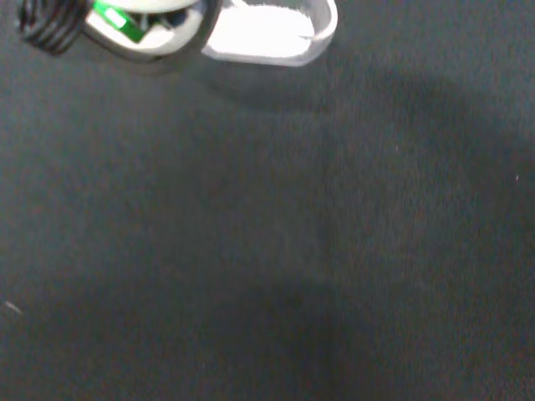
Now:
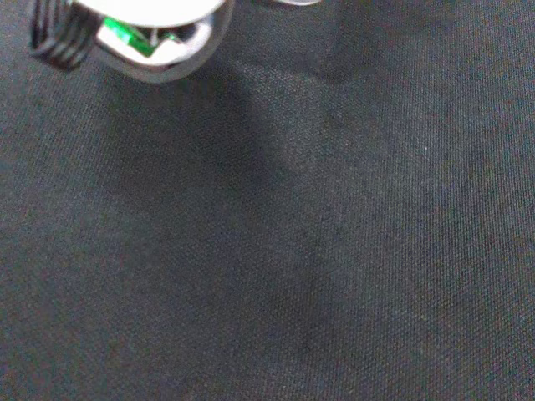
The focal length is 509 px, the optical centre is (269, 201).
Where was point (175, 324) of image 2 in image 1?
[248, 279]
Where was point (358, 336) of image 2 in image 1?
[363, 274]
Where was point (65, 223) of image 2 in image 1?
[172, 226]
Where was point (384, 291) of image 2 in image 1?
[377, 245]
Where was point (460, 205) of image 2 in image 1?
[426, 182]
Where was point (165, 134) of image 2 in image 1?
[223, 162]
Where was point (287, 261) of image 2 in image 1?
[312, 233]
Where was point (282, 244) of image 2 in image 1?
[308, 223]
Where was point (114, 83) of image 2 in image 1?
[186, 133]
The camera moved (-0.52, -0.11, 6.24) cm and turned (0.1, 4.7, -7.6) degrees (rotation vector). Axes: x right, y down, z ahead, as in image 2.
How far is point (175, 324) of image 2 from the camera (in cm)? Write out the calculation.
In image 1: (248, 279)
Lens distortion: small
Without the rotation = (248, 279) rotated by (-0.1, -4.7, 7.6) degrees = (196, 274)
Parallax in y = 274 - 324 = -50 px
Pixels from centre = 274 - 201 = 73 px
Depth = (focal length * move down - pixels from centre * move ahead) / parallax = (509 * (-0.11) - 73 * 6.24) / (-50) = (-55.99 - 455.52) / (-50) = -511.51 / (-50) = 10.2 cm
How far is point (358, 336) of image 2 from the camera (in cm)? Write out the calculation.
In image 1: (363, 274)
Lens distortion: small
Without the rotation = (363, 274) rotated by (-0.1, -4.7, 7.6) degrees = (310, 283)
Parallax in y = 283 - 336 = -53 px
Pixels from centre = 283 - 201 = 82 px
Depth = (focal length * move down - pixels from centre * move ahead) / parallax = (509 * (-0.11) - 82 * 6.24) / (-53) = (-55.99 - 511.68) / (-53) = -567.67 / (-53) = 10.7 cm
